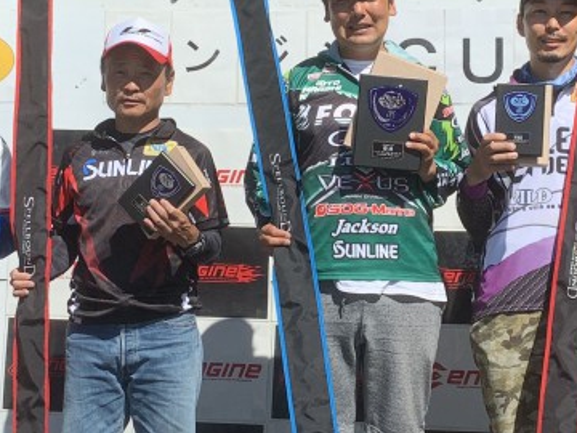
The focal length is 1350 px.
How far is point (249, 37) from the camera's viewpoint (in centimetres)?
346

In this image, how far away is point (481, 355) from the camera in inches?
146

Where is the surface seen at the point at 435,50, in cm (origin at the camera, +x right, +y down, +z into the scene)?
(49, -56, 448)

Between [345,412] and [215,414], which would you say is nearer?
[345,412]

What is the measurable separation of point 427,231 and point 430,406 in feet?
2.98

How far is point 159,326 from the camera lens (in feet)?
12.6

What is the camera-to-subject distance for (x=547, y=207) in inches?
147

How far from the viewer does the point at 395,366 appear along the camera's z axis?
367 cm

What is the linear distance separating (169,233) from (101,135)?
456 mm

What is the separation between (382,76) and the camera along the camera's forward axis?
11.7ft

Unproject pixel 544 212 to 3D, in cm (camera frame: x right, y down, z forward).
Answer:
(71, -1, 373)

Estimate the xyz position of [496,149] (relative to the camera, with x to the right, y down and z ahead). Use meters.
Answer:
(0.54, -0.17, 3.50)

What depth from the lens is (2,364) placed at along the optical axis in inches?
185

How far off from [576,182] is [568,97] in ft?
1.35

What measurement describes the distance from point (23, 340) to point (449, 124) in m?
1.32

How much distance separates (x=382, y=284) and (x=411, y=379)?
0.88 feet

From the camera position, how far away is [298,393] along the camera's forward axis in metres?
3.45

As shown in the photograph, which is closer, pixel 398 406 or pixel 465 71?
pixel 398 406

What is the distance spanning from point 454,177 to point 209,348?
1.25m

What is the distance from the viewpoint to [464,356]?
4475 millimetres
